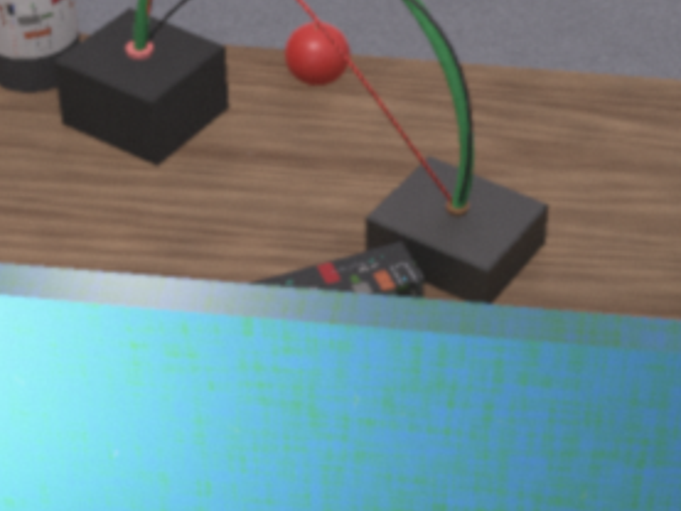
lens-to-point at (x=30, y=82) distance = 163cm
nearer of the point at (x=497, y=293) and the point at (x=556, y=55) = The point at (x=497, y=293)
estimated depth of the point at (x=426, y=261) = 141cm
